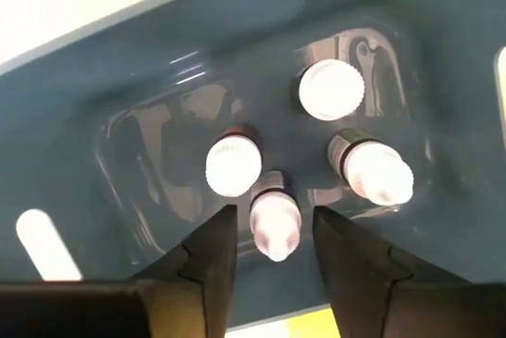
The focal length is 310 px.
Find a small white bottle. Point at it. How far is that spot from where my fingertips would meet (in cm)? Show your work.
Where the fingertips would meet: at (279, 220), depth ≈ 10.9 cm
Small white bottle: at (233, 161), depth ≈ 9.2 cm
Forward = object depth − fingertip depth = 9.2 − 10.9 = -1.7 cm
Right of the fingertips ≈ -1.5 cm
Down from the fingertips ≈ -2.1 cm
Total distance = √(forward² + right² + down²) = √((-1.7)² + (-1.5)² + (-2.1)²) = 3.1 cm
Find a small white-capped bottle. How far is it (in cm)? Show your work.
Location: (275, 216)
Edges: (250, 216), (300, 216)
Size in the image = 300 − 250 = 50 px
True size ≈ 1.6 cm
Distance from the camera = focal length × true size / size in the image = 310 × 1.6 / 50 = 9.9 cm
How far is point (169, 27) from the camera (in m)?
0.079
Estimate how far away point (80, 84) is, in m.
0.092
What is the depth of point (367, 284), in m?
0.068
